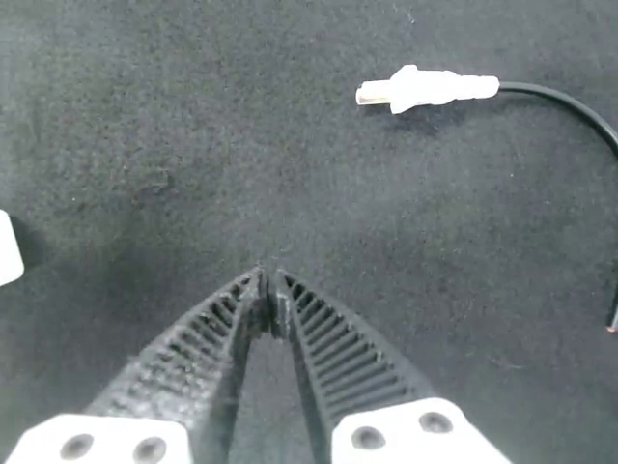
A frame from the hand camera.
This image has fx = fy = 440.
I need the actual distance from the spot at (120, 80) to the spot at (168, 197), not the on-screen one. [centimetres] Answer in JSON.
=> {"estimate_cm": 6}
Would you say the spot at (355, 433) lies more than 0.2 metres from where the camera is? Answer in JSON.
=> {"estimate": false}
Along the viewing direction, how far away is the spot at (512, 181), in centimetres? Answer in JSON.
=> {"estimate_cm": 17}
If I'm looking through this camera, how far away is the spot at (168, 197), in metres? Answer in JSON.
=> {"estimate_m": 0.18}
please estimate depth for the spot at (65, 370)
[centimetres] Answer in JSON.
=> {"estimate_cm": 17}
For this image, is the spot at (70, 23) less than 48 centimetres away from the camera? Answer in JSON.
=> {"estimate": true}
